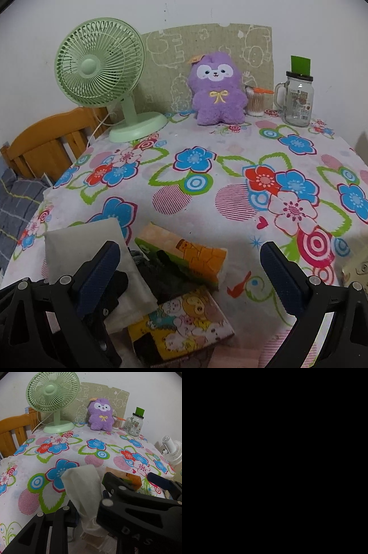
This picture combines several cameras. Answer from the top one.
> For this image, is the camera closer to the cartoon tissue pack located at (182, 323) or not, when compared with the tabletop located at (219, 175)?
yes
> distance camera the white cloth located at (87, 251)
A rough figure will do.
about 11 centimeters
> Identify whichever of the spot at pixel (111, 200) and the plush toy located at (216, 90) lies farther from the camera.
the plush toy located at (216, 90)
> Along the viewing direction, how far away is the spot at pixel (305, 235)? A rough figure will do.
about 16 centimeters
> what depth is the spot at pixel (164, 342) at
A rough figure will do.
about 9 centimeters
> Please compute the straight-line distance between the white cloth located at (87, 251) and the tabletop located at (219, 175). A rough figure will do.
about 21 centimeters
